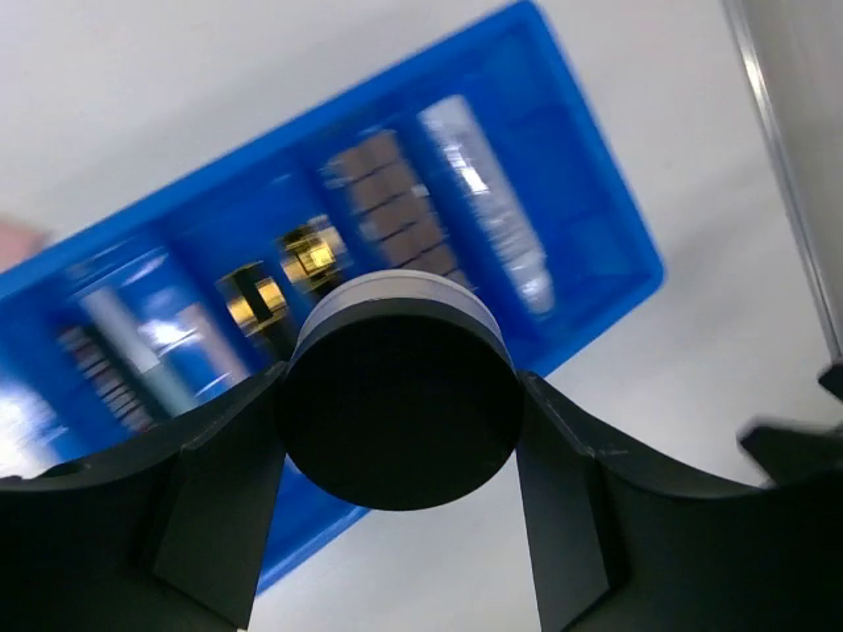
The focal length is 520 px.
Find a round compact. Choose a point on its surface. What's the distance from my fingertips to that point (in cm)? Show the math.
Where the fingertips would meet: at (400, 378), depth: about 14.9 cm
Round compact: at (395, 382), depth: about 12.4 cm
Forward = object depth - fingertip depth = 12.4 - 14.9 = -2.5 cm
Right of the fingertips: about 0.0 cm
Down from the fingertips: about -0.2 cm
Total distance = sqrt(forward^2 + right^2 + down^2) = sqrt((-2.5)^2 + 0.0^2 + (-0.2)^2) = 2.5 cm
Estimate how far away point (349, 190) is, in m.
0.333
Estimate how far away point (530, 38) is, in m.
0.298
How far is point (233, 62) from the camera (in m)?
0.322
